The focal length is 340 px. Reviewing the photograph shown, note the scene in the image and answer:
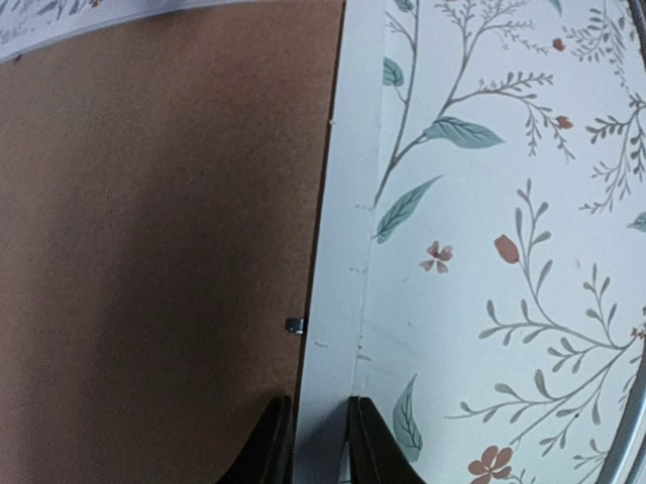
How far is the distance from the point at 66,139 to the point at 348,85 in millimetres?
125

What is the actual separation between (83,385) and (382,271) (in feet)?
0.408

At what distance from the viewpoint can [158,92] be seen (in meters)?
0.119

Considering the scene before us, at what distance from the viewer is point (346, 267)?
0.104m

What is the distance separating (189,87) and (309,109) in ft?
0.161

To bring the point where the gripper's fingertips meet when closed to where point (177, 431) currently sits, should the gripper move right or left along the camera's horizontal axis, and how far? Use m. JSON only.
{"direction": "left", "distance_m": 0.051}

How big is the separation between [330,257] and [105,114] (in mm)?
112

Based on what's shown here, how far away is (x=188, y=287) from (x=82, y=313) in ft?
0.166

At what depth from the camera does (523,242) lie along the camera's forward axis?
105 millimetres

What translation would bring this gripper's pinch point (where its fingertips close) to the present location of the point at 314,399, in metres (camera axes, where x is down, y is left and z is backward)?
(-0.002, 0.002, -0.003)

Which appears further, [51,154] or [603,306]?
[51,154]

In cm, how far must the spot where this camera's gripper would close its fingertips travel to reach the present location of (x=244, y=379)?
2.7

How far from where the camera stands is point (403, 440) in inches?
3.94

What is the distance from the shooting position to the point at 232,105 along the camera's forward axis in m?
0.116

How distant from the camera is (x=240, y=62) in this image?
11.8 cm

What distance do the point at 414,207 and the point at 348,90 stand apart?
0.154 ft

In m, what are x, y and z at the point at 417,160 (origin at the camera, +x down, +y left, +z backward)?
(-0.026, -0.034, -0.113)

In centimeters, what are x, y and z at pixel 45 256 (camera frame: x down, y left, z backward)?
(0.8, 11.7, -11.5)

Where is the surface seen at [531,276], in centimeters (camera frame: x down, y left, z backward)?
(1.4, -7.3, -10.3)

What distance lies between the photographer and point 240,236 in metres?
0.109

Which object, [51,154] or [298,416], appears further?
[51,154]

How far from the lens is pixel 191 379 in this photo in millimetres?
104

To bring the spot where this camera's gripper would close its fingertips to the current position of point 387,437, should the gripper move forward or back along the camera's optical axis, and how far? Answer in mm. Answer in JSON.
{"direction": "back", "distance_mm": 24}

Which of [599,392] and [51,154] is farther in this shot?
[51,154]

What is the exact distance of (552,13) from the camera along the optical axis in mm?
117
